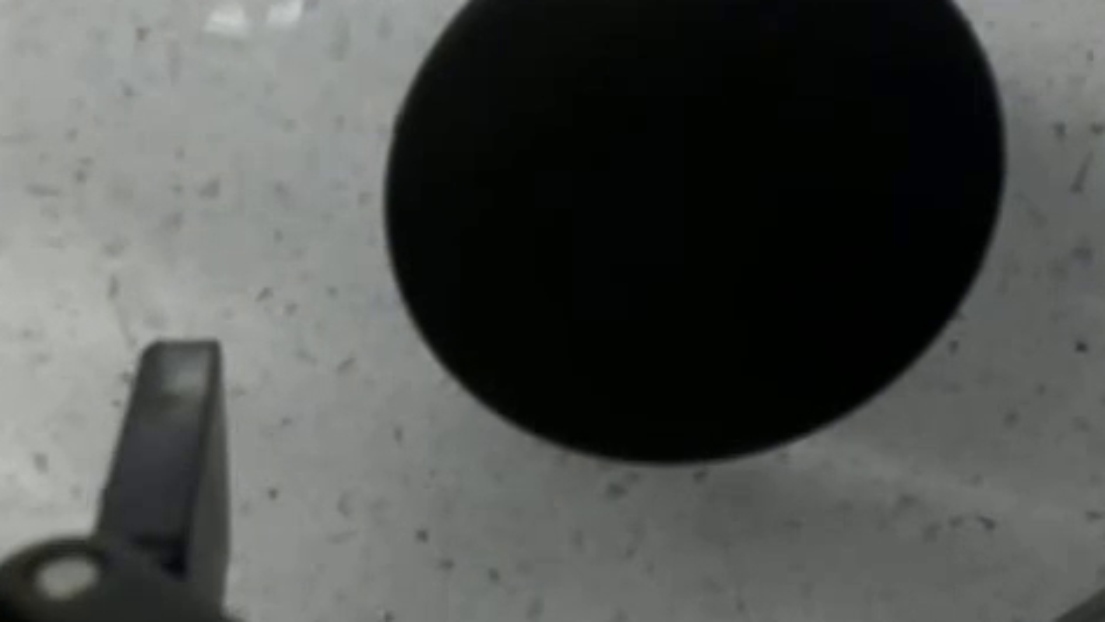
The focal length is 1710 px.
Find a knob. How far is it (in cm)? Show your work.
Position in the image: (699, 183)
Edge pixels: (411, 320), (975, 37)
Span in pixels = sqrt((975 - 411)^2 + (320 - 37)^2) = 631 px
Real span ≈ 5.9 cm
Distance from the camera = focal length * real span / span in pixels = 1710 * 5.9 / 631 = 16.0 cm
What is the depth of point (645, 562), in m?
0.261
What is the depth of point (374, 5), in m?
0.223
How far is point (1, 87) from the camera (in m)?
0.225
